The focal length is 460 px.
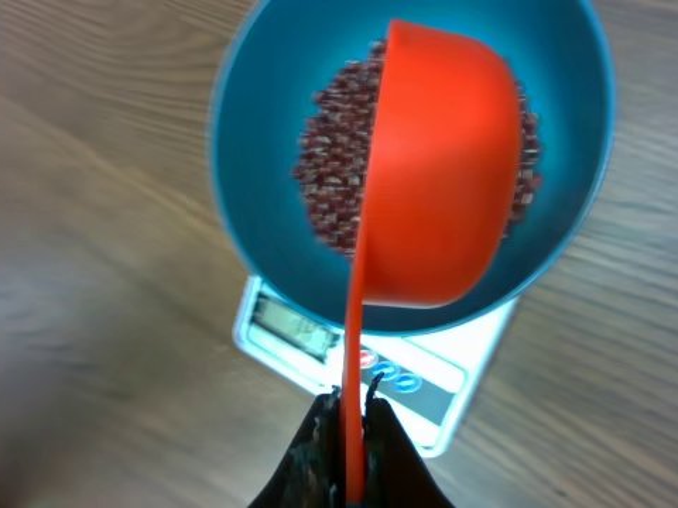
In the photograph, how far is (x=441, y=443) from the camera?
0.254m

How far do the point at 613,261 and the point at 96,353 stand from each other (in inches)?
15.17

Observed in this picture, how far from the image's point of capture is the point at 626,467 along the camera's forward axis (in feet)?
0.754

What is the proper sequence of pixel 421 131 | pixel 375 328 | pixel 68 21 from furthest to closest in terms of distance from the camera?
pixel 68 21, pixel 375 328, pixel 421 131

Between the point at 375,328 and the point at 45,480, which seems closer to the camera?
the point at 375,328

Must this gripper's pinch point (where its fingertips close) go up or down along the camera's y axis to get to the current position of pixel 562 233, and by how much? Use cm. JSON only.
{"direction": "up", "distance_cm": 4.2}

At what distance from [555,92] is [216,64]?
24.6 cm

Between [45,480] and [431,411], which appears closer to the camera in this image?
[431,411]

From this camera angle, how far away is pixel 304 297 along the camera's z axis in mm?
204

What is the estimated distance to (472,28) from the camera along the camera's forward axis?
21.6cm

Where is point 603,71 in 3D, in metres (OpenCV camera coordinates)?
(0.088, -0.061, 0.146)

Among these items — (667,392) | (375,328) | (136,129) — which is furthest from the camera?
(136,129)

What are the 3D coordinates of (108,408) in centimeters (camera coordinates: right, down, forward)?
(-18.7, 12.6, 38.1)

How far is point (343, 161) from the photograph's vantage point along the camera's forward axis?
235 mm

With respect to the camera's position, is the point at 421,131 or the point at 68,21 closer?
the point at 421,131

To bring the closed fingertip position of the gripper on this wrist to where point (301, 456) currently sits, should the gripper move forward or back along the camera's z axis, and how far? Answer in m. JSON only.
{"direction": "back", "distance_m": 0.028}

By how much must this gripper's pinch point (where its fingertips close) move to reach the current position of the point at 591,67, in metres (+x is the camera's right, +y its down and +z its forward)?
(0.083, -0.100, 0.060)

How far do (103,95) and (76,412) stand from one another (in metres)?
0.268

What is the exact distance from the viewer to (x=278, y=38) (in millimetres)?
216

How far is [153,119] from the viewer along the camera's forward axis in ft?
1.199

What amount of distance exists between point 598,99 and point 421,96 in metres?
0.092

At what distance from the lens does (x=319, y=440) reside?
0.072m

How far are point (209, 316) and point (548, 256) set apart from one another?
0.254m

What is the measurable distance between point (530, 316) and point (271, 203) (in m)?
0.154

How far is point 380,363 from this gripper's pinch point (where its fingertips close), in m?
0.175

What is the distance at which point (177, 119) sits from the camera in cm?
35.6

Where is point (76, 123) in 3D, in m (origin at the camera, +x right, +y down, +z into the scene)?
(-0.223, -0.112, 0.401)
